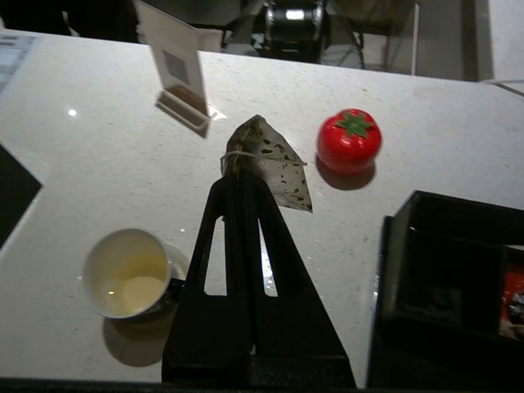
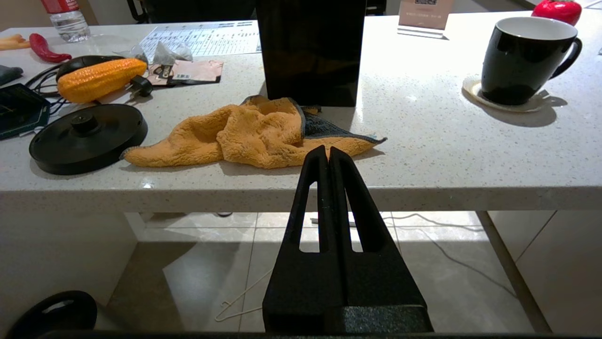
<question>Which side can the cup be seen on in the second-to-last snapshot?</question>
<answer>Left</answer>
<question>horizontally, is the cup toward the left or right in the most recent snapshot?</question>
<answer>Right</answer>
